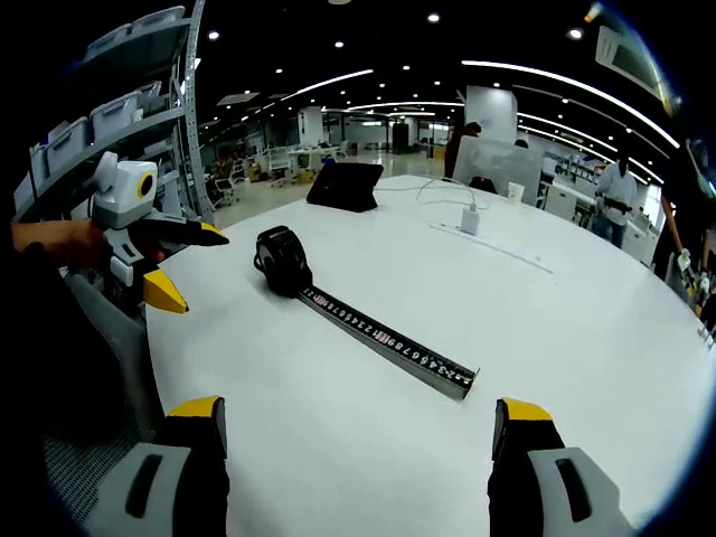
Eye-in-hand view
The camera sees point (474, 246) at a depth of 42.8 cm.
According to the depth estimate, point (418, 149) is 497.6 cm from the camera.
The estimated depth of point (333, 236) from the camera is 46.9 cm.
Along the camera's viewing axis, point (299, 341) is 25.0 cm out.
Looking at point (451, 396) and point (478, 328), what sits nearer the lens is point (451, 396).
